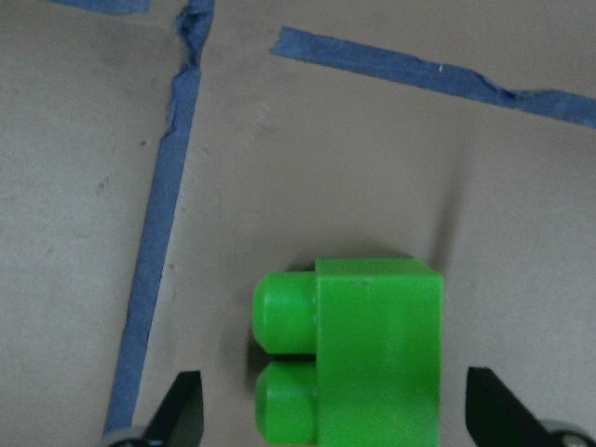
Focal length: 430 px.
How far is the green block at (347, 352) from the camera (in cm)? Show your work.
Physical span ≈ 5.3 cm
Opposite edges: (268, 352), (440, 352)
Span in the image = 440 - 268 = 172 px
Distance = focal length * physical span / span in the image = 430 * 5.3 / 172 = 13.2 cm
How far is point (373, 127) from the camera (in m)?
0.157
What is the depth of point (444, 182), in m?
0.159
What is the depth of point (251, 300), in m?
0.164
